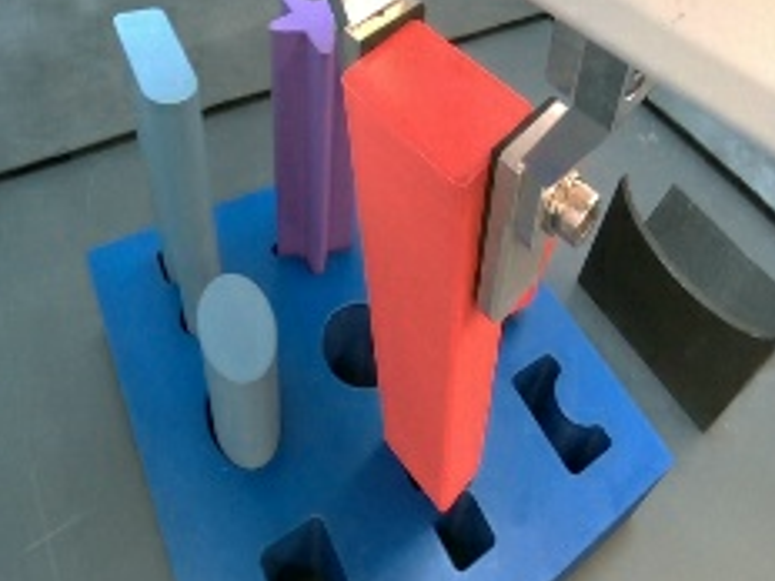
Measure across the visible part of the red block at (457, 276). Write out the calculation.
Physical size ≈ 14.2 cm
Opposite edges: (429, 29), (479, 463)
Apparent size = √((479 − 429)² + (463 − 29)²) = 437 px
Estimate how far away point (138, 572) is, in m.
0.250
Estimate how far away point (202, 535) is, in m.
0.215
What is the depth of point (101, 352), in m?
0.306
